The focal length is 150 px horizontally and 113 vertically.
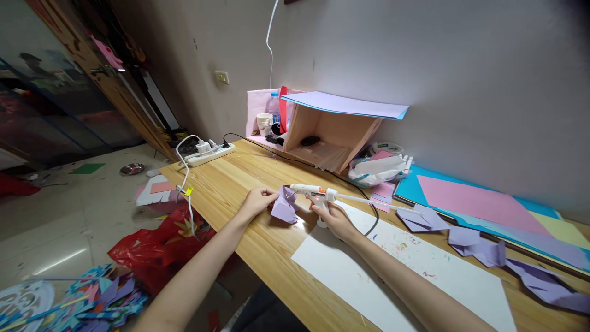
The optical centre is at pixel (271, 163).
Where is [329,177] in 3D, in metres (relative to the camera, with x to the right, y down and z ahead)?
(0.188, 0.062, 0.472)

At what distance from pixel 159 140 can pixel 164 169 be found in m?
0.990

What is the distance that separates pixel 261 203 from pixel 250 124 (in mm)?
475

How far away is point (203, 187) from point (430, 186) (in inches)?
38.13

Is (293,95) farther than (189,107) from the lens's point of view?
No

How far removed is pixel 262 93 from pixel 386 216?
2.142ft

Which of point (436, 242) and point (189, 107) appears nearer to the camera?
point (436, 242)

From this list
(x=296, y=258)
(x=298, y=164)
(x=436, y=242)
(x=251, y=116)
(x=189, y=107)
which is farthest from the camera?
(x=189, y=107)

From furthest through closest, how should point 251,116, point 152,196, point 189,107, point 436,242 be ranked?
point 189,107
point 152,196
point 251,116
point 436,242

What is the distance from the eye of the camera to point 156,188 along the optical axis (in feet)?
3.072

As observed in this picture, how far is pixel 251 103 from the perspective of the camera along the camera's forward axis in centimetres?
55.9

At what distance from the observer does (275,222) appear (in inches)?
13.04

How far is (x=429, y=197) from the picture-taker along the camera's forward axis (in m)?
0.659

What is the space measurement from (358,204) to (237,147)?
496mm

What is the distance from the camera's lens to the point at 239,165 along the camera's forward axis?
516 millimetres

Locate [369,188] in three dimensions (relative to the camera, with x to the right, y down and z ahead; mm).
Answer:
(292, 101, 434)

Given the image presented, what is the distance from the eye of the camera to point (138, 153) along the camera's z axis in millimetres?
1708

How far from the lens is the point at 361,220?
1.140 ft

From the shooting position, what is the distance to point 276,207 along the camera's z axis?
312 millimetres

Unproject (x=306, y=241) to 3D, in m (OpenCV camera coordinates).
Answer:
(0.073, 0.215, 0.301)

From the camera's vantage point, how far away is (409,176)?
449 millimetres

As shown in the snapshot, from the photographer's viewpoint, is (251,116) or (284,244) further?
(251,116)

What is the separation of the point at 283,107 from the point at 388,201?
1.810 ft
